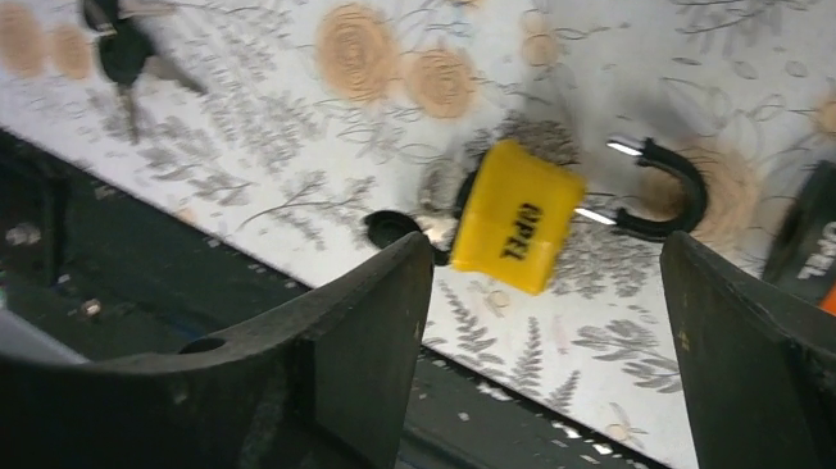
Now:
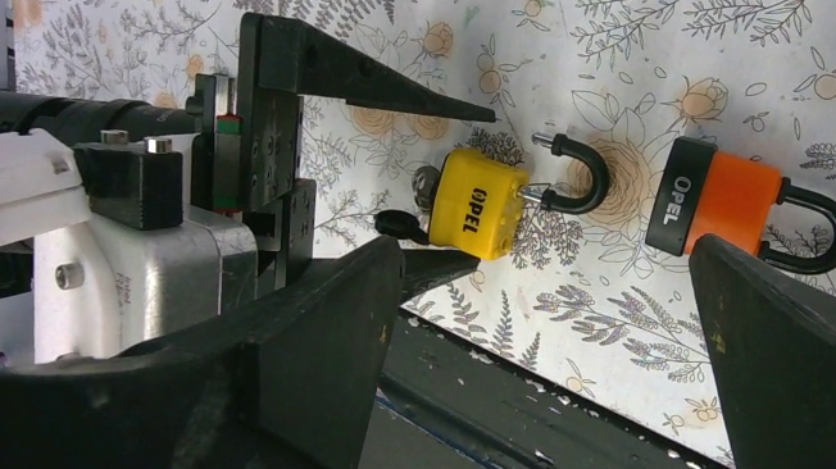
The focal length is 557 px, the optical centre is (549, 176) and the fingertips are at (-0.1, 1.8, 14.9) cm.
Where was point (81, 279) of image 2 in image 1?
out of view
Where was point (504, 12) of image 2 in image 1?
out of view
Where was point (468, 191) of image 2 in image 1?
[514, 206]
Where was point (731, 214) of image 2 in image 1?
out of view
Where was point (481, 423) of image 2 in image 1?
[486, 463]
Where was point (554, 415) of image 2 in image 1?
[588, 465]
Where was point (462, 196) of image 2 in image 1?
[503, 212]
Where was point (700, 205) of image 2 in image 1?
out of view
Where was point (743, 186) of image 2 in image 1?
out of view
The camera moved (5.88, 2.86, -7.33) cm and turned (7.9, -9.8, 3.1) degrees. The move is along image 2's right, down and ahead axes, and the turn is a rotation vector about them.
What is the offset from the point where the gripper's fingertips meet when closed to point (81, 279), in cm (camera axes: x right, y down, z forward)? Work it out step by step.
In image 1: out of view, so can't triangulate
Estimated depth ≈ 11.2 cm
Right of the camera = (x - centre x) * depth / focal length = (81 - 549) * 11.2 / 557 = -9.4 cm
Down from the camera = (y - centre y) * depth / focal length = (279 - 176) * 11.2 / 557 = 2.1 cm
From the fingertips = (right, down, depth) - fingertips = (-9.4, 2.1, 11.2) - (-0.1, 1.8, 14.9) = (-9.3, 0.3, -3.7) cm
Would closing now pinch that exact spot? no
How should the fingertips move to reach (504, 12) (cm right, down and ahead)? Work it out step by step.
In image 1: out of view, so can't triangulate
Estimated depth ≈ 26.8 cm
Right of the camera = (x - centre x) * depth / focal length = (504 - 549) * 26.8 / 557 = -2.2 cm
Down from the camera = (y - centre y) * depth / focal length = (12 - 176) * 26.8 / 557 = -7.9 cm
From the fingertips = (right, down, depth) - fingertips = (-2.2, -7.9, 26.8) - (-0.1, 1.8, 14.9) = (-2.1, -9.7, 11.9) cm
Would closing now pinch that exact spot? no
